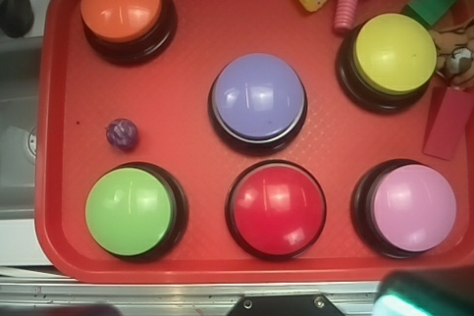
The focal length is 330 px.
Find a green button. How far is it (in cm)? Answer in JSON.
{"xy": [131, 212], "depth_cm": 25.1}
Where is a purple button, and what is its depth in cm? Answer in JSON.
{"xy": [257, 99], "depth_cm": 25.7}
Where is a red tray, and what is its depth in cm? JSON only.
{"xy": [203, 26], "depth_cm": 29.5}
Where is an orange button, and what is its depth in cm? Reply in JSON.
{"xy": [121, 2], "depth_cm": 25.8}
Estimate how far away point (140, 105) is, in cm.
29.0
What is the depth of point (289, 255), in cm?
27.2
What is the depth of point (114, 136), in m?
0.268
